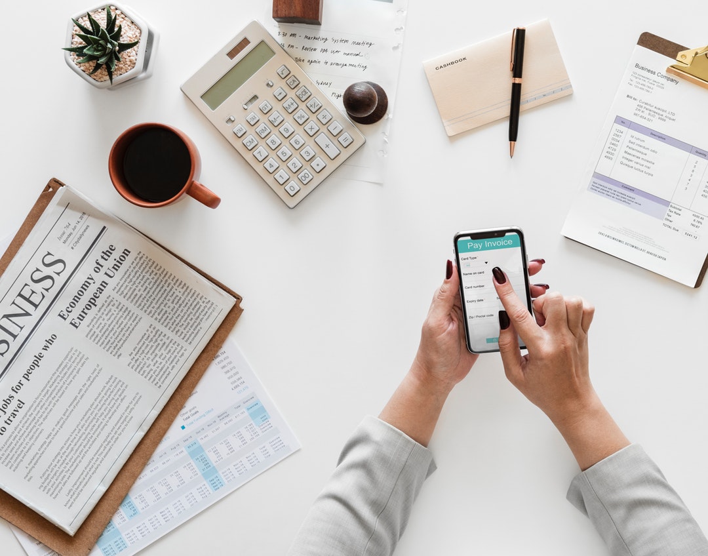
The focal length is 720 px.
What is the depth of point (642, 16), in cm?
81.9
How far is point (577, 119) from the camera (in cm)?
82.8
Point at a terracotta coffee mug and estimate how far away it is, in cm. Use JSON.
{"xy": [157, 167], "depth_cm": 79.4}
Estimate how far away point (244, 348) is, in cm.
84.9
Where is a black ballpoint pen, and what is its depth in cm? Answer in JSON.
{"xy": [516, 84], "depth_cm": 81.1}
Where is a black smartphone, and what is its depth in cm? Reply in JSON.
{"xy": [481, 283], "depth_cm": 78.2}
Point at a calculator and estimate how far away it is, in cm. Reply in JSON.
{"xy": [273, 114], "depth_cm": 82.3}
